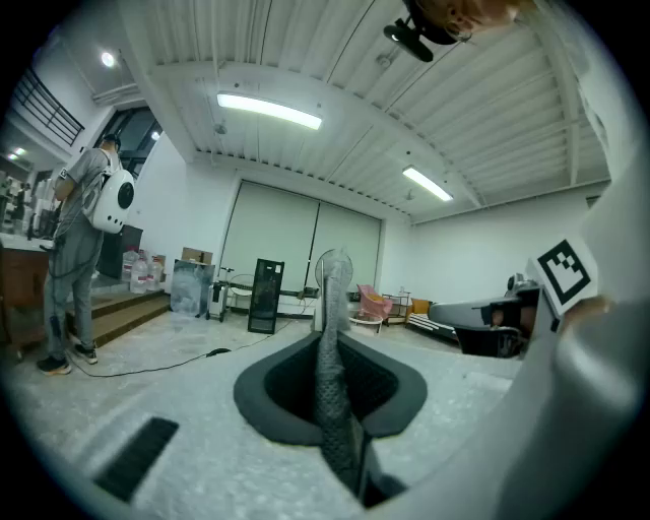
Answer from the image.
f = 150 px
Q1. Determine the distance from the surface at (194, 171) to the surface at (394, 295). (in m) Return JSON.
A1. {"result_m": 5.43}

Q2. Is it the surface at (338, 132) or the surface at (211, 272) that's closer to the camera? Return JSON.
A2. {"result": "surface at (338, 132)"}

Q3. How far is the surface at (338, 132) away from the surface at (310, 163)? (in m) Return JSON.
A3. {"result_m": 0.94}

